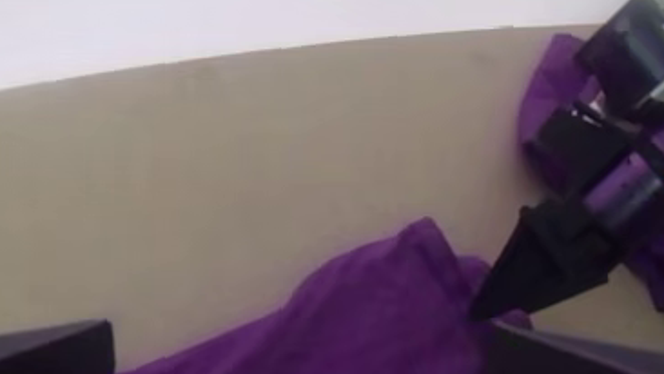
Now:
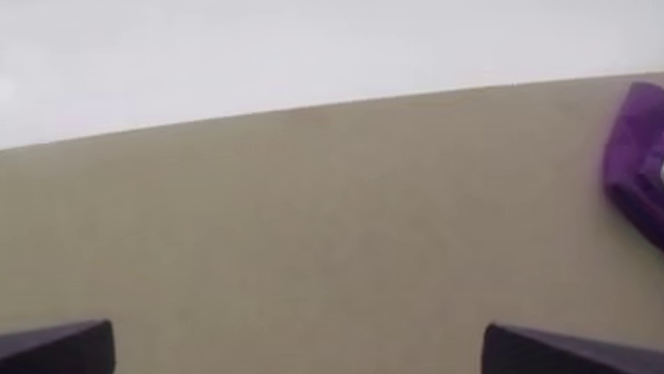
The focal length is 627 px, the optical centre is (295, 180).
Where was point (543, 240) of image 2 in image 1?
[450, 203]
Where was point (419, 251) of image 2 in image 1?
[311, 215]
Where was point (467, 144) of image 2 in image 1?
[369, 99]
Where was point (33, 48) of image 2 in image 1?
out of view
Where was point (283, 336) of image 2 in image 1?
[158, 308]
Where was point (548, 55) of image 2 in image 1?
[470, 7]
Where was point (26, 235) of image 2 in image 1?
out of view
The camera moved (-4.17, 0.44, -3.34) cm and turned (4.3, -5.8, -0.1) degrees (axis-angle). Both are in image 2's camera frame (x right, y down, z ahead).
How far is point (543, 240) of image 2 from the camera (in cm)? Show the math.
Match in image 1: (450, 203)
Lens distortion: too large to triangulate
Depth by eye ≈ 53.5 cm
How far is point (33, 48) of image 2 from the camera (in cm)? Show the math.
Match in image 1: out of view, so can't triangulate
Depth by eye ≈ 54.4 cm
